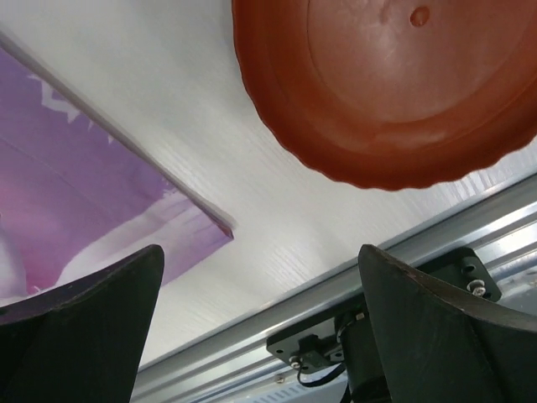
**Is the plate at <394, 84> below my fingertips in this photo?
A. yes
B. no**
B

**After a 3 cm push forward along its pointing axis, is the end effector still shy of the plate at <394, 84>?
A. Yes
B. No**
A

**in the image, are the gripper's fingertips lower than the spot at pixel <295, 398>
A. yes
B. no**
B

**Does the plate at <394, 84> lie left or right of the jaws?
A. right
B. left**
A

